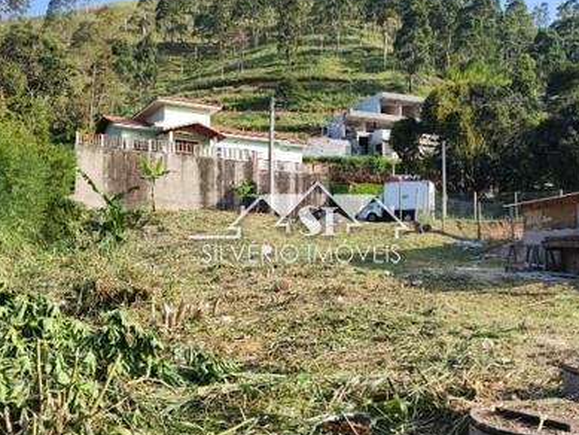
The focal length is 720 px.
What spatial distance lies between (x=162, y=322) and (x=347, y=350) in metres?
1.84

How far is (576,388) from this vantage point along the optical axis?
10.7ft

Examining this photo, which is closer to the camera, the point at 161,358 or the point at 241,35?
the point at 161,358

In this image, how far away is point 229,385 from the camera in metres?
3.80

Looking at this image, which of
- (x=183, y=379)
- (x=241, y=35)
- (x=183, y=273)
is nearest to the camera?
(x=183, y=379)

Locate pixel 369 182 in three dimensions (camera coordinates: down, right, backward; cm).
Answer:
(-164, 378, -3374)

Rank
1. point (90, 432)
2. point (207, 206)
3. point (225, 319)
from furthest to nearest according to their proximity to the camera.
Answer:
point (207, 206), point (225, 319), point (90, 432)

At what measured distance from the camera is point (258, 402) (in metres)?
3.57

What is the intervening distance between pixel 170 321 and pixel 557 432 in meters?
4.17

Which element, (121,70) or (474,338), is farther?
(121,70)

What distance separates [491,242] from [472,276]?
830 centimetres

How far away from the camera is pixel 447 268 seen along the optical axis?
13923mm

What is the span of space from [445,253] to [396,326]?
12221mm

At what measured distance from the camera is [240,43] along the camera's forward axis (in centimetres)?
6993

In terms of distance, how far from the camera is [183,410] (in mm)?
3490

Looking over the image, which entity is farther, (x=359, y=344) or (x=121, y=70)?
(x=121, y=70)

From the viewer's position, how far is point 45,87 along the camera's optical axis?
35644 mm

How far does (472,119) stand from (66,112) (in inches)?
793

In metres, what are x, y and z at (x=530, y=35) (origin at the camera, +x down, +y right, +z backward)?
(-18.03, 23.85, -70.92)

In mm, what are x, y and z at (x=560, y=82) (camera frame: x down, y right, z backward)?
(-8286, 16668, -44081)

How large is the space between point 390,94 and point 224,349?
4689cm

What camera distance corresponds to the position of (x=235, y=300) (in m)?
7.80

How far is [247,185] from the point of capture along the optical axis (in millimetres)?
28909
